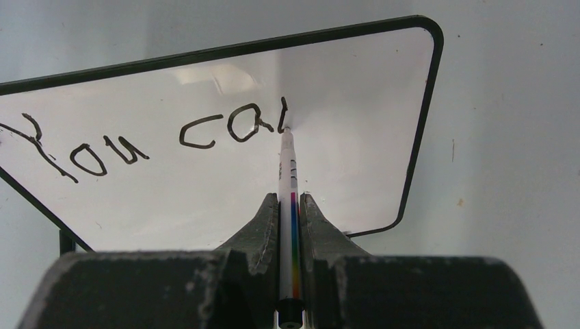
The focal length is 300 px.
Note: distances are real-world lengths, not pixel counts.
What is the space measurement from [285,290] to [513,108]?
13.94 inches

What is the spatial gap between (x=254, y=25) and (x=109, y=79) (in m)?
0.22

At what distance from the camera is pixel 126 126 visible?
183 mm

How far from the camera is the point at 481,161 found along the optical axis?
1.051ft

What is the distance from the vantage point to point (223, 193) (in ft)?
0.78

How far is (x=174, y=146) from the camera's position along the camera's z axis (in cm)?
19.8

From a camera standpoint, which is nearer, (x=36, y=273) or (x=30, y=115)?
(x=30, y=115)

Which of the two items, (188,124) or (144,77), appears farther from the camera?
(188,124)

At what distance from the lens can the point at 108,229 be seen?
25.3cm

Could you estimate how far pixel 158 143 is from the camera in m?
0.20

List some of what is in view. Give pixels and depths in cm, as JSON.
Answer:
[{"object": "white marker", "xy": [288, 199], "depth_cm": 13.4}, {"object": "board", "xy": [205, 171], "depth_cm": 21.7}]

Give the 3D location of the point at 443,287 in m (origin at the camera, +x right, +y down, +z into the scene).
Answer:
(0.016, 0.013, 0.032)

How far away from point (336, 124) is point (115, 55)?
29.5cm

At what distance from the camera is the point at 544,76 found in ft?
1.06

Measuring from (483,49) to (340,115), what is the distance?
245 mm

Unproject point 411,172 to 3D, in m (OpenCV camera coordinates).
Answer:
(0.098, 0.006, 0.241)

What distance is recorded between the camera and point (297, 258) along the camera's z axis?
0.10 m

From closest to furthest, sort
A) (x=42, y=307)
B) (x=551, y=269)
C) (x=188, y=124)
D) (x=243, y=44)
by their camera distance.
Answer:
(x=42, y=307) → (x=243, y=44) → (x=188, y=124) → (x=551, y=269)
